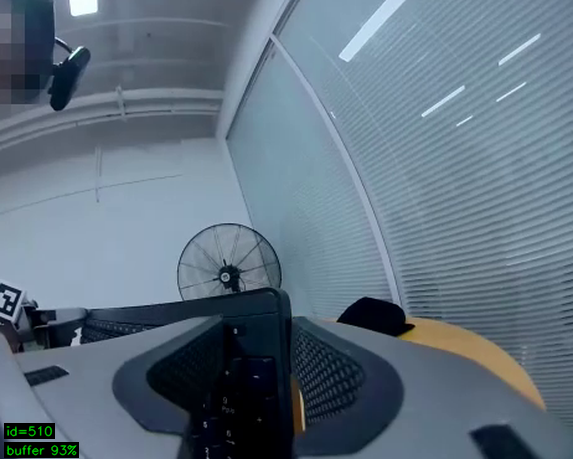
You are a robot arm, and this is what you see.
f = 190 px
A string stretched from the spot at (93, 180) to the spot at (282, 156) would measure 174 centimetres.
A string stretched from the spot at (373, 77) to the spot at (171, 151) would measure 191 centimetres.
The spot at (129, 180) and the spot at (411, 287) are 217 centimetres apart.
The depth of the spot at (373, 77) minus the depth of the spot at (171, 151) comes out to -110 centimetres.
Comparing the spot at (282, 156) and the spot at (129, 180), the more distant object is the spot at (129, 180).
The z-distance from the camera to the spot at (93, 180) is 117 centimetres.
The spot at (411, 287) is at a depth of 64 centimetres.
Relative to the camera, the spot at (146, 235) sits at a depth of 133 centimetres.
